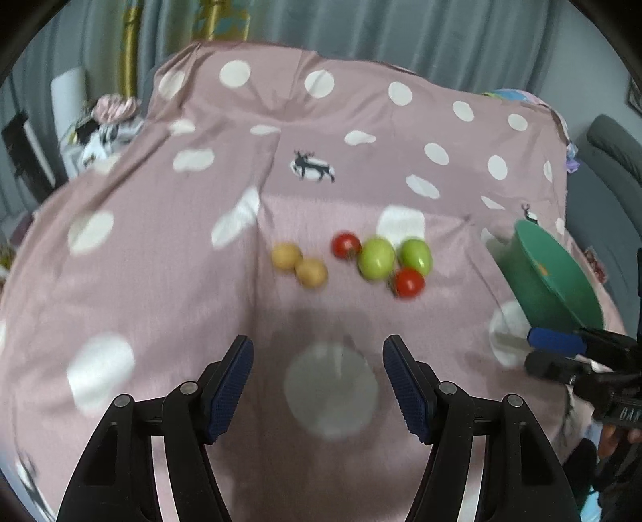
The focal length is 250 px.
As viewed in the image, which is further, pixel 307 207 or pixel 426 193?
pixel 426 193

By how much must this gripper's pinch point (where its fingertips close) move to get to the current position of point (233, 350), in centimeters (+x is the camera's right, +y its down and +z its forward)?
(-3.7, -0.1, -3.1)

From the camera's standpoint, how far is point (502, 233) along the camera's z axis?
35.8 cm

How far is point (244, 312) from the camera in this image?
157 millimetres

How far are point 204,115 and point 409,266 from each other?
50.3cm

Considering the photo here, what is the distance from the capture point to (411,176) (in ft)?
1.34

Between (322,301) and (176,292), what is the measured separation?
0.408ft

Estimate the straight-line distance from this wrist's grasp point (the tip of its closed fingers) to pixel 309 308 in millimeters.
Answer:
70

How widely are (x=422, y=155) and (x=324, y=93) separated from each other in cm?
26.3

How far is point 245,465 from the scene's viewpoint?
10.1 cm

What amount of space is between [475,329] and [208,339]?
0.24 meters

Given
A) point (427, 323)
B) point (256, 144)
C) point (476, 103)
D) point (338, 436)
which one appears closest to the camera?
point (338, 436)

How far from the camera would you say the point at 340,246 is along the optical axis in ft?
0.76

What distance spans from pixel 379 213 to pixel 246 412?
234 millimetres

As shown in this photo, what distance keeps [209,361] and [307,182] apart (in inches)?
10.26

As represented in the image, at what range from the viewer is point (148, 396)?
4.30 inches

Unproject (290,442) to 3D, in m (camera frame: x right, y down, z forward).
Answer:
(-0.018, 0.105, 0.128)

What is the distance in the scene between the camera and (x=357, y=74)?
1.416 ft

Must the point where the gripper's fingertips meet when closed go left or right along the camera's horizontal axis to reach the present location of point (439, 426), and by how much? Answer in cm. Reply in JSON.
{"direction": "right", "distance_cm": 3.7}

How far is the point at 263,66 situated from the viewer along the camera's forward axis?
0.39m

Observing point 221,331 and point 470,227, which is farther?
point 470,227

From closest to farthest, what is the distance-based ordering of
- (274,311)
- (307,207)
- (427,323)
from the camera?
1. (274,311)
2. (427,323)
3. (307,207)

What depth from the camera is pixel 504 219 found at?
0.39m

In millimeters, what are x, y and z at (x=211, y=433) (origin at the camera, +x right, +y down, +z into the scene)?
(-32, 47, 58)

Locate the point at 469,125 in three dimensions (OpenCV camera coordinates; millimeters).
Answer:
(408, -404, 489)

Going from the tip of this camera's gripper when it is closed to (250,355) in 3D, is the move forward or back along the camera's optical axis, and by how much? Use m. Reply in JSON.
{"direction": "back", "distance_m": 0.022}

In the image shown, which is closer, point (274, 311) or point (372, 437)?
point (372, 437)
